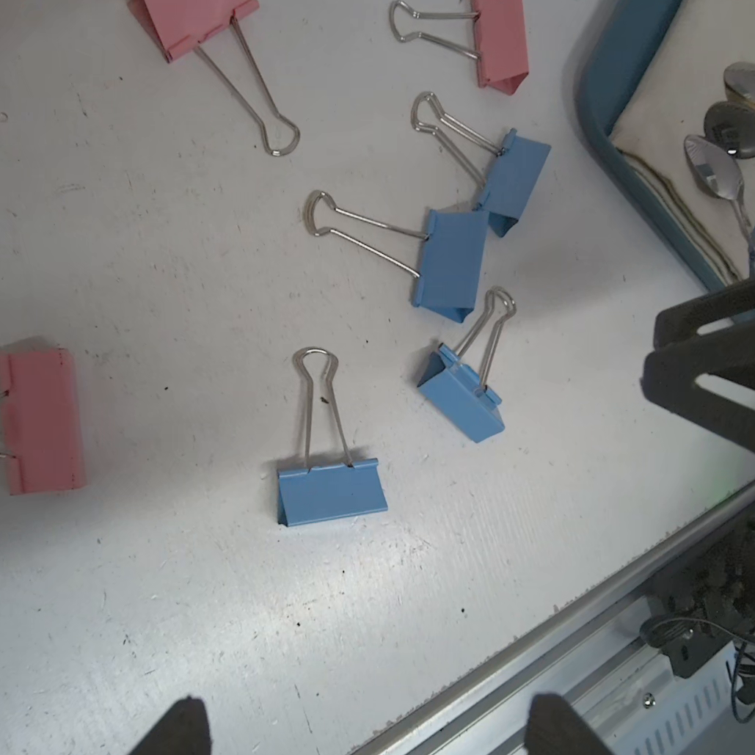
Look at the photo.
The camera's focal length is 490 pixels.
### What advance is still needed to bring the fingertips level with the blue binder clip seen at (331, 494)?
A. 62 cm
B. 29 cm
C. 133 cm
D. 14 cm
D. 14 cm

